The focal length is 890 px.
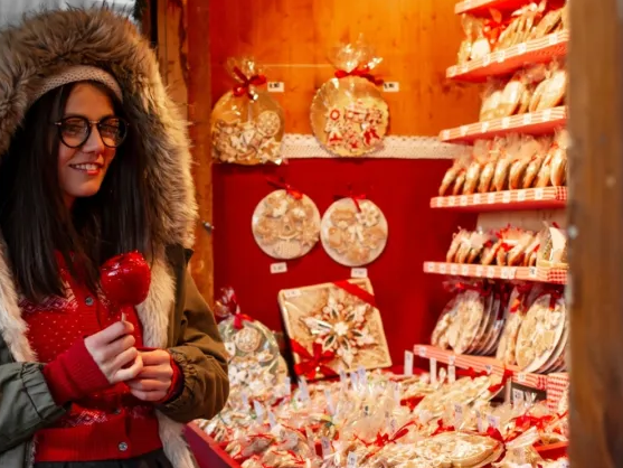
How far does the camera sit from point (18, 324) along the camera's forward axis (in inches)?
66.9

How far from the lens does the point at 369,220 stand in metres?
4.68

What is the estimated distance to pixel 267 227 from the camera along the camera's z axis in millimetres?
4516

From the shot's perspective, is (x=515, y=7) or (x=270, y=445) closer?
(x=270, y=445)

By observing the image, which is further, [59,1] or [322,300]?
[322,300]

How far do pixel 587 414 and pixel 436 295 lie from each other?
3829mm

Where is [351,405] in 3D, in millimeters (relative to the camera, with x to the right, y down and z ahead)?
(147, 629, 3270)

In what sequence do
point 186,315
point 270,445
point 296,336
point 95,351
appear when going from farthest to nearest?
point 296,336
point 270,445
point 186,315
point 95,351

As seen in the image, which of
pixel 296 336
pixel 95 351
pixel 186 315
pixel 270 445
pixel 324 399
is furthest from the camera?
pixel 296 336

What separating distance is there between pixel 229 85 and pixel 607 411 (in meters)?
3.66

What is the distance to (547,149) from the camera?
11.7ft

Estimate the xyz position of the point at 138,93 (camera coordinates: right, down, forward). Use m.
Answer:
(-0.39, -0.31, 1.99)

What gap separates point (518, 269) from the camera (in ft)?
11.6

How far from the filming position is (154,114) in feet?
6.62

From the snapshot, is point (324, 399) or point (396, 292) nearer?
point (324, 399)

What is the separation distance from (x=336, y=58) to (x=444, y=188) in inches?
35.5

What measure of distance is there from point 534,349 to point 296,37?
80.9 inches

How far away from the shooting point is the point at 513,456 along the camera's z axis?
2557mm

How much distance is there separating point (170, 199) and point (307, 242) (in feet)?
8.42

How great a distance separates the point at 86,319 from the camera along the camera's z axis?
1803mm

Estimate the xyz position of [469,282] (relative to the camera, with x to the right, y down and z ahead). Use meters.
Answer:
(0.75, 0.23, 4.24)

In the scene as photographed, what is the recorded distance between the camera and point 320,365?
426cm

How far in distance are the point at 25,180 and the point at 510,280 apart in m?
2.60
